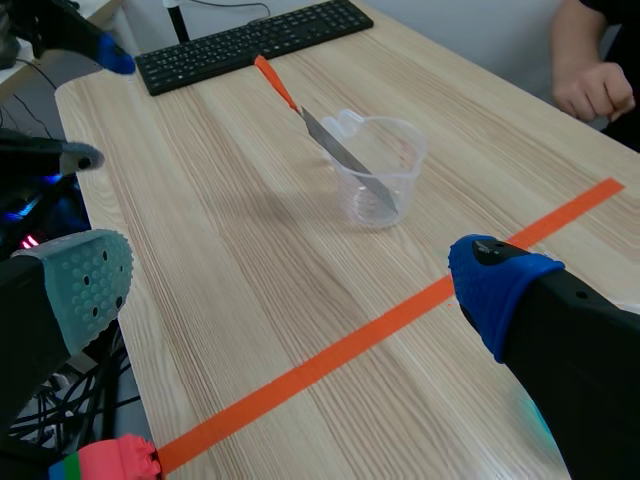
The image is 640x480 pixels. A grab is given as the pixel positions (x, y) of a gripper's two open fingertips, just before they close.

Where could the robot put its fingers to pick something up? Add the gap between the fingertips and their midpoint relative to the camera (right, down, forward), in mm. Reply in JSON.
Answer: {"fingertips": [[315, 157], [365, 109]], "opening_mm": 89, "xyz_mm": [16, -105, 387]}

